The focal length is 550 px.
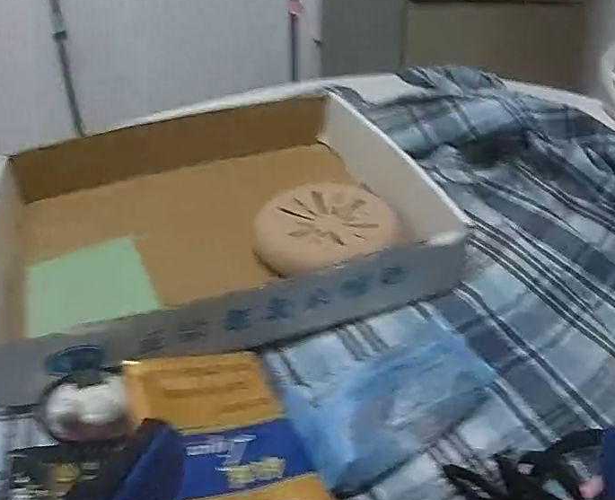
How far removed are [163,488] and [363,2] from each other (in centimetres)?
128.1

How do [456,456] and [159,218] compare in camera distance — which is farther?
[159,218]

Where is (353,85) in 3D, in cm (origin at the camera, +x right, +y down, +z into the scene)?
(4.4, -16.7, 54.4)

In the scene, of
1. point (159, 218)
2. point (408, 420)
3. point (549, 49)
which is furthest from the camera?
point (549, 49)

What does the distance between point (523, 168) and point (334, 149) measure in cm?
13.9

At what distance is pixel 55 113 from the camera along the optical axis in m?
1.305

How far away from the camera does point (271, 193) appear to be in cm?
35.7

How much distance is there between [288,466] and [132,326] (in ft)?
0.284

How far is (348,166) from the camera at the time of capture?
38.3cm

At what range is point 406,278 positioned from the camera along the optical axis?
0.261 metres

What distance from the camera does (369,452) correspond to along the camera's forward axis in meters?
0.182

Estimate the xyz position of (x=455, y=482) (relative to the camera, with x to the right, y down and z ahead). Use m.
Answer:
(0.054, 0.088, 0.190)

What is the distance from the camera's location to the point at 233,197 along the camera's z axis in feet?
1.161

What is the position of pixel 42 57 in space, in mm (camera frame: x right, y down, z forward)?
(-677, -476, 1213)

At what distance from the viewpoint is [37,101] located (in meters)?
1.268

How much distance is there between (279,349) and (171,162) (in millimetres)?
184

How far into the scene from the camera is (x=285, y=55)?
1.486 meters

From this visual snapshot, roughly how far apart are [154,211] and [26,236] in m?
0.088

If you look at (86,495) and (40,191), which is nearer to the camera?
(86,495)

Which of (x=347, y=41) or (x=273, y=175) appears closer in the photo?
(x=273, y=175)

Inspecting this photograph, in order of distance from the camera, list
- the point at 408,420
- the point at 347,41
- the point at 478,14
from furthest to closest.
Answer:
the point at 347,41
the point at 478,14
the point at 408,420

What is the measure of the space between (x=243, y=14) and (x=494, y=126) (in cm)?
118.2

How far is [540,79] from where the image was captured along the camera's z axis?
124.5 cm
